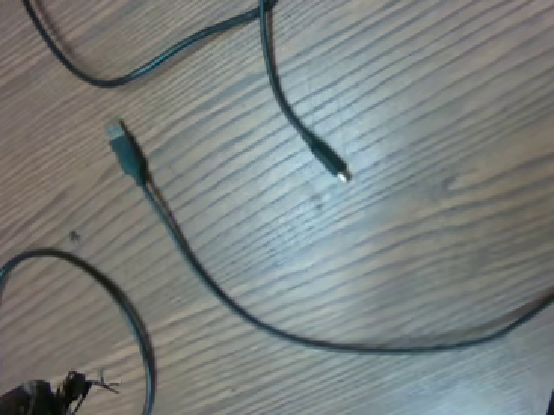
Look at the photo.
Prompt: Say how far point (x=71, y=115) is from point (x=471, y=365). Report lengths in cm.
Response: 32.7

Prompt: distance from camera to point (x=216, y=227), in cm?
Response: 34.4

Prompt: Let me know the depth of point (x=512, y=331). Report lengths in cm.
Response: 29.8

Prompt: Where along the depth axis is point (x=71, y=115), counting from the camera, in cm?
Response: 36.4

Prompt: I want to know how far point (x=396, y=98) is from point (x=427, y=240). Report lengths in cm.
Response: 9.2

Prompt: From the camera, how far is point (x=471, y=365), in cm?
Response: 30.7

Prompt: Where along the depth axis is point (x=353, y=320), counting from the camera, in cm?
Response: 32.4

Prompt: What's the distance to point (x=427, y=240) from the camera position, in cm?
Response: 30.7

